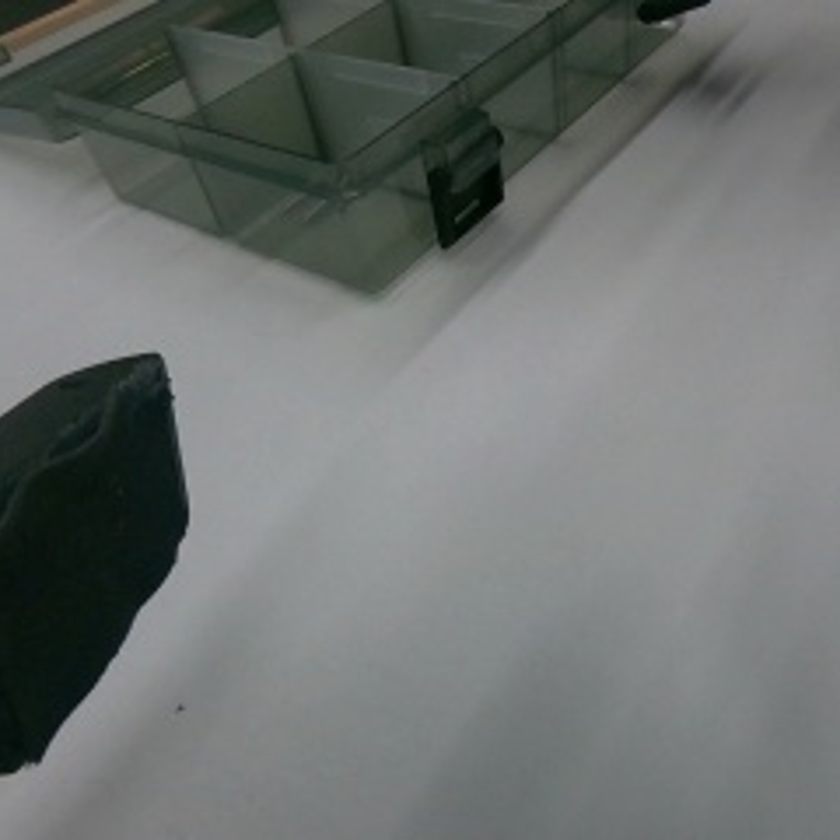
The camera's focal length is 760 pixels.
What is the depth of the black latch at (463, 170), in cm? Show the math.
Physical size ≈ 3.1 cm
Opposite edges: (463, 117), (463, 232)
Size in the image = 232 - 117 = 115 px
Depth = focal length * physical size / size in the image = 760 * 3.1 / 115 = 20.5 cm
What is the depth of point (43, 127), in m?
0.267
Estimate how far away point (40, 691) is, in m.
0.066
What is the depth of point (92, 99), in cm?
22.6
